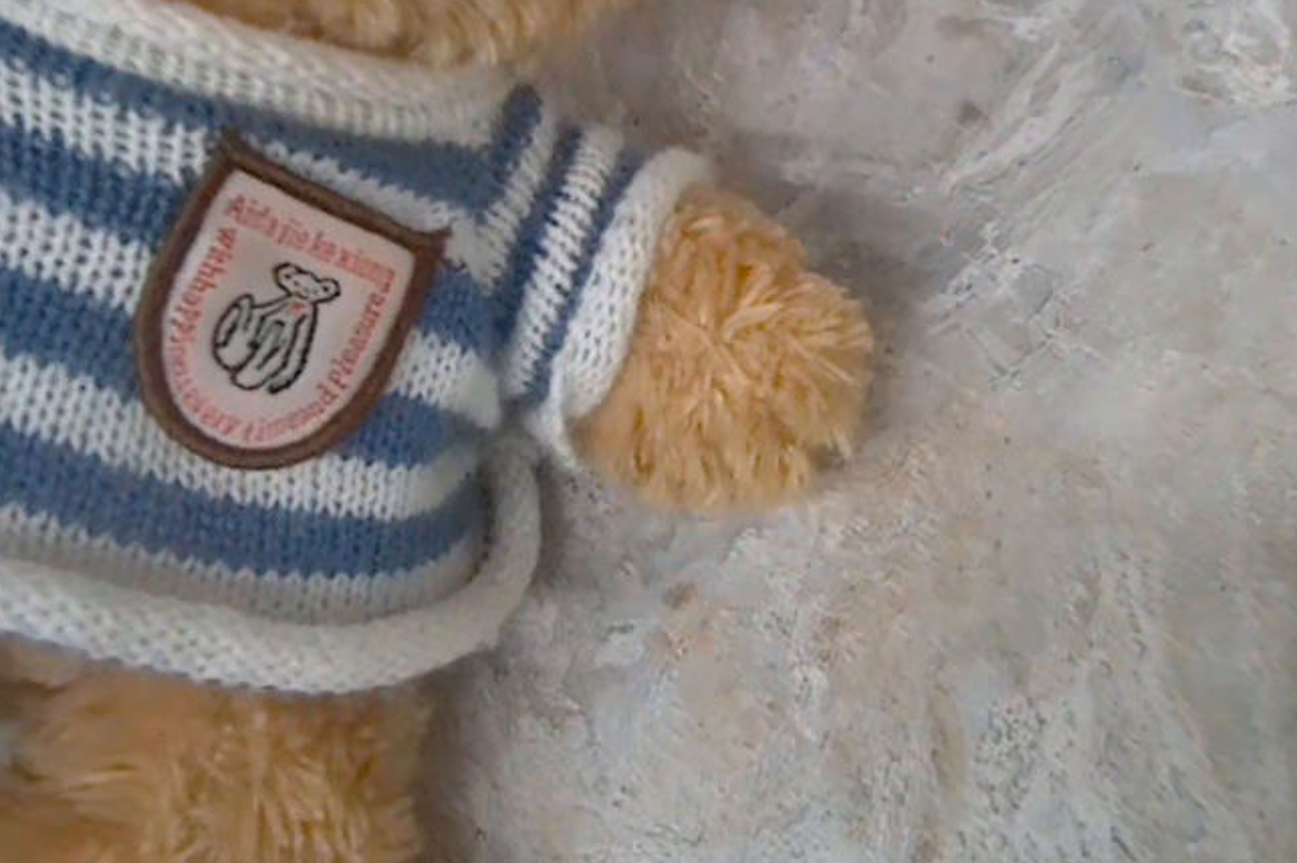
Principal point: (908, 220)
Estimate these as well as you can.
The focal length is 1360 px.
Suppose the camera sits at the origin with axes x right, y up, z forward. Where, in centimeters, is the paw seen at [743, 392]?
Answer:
(-1.6, -0.8, 20.3)
